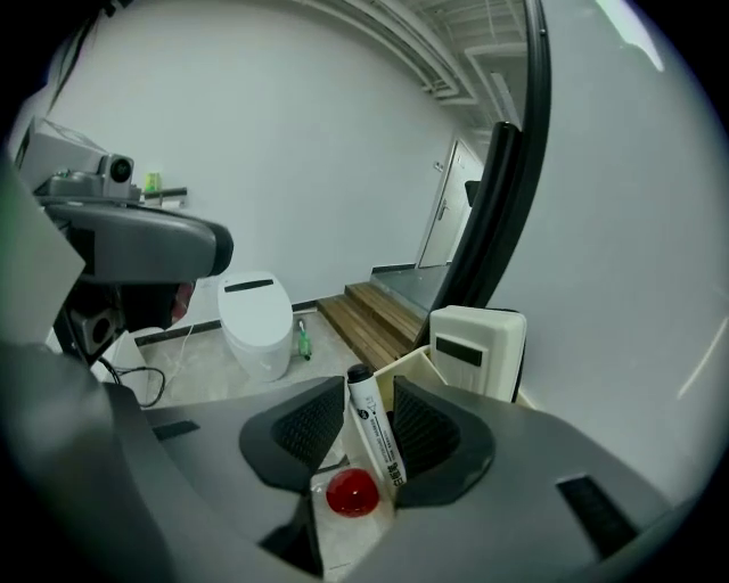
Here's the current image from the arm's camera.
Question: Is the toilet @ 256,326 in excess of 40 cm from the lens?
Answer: yes

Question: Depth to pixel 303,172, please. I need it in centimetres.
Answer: 112.1

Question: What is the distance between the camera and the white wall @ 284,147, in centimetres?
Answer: 94.0

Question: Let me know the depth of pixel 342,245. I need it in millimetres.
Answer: 1674

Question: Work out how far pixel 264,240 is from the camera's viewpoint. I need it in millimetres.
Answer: 1213

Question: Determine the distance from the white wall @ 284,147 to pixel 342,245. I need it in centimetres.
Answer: 98.4

